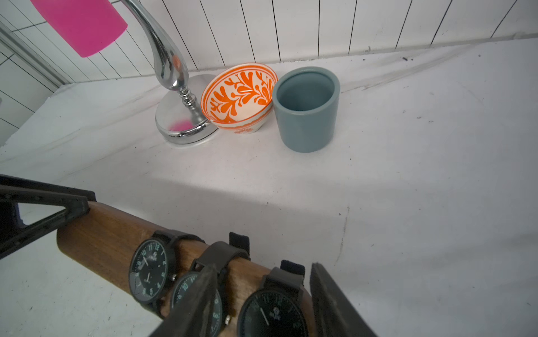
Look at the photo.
the grey cup at pixel (x=307, y=89) → the chunky black watch at pixel (x=221, y=252) length: 0.203m.
required jaw opening for the grey cup: 0.071m.
3D dist the wooden stand at pixel (x=99, y=240) to the orange bowl at pixel (x=236, y=102): 0.241m.
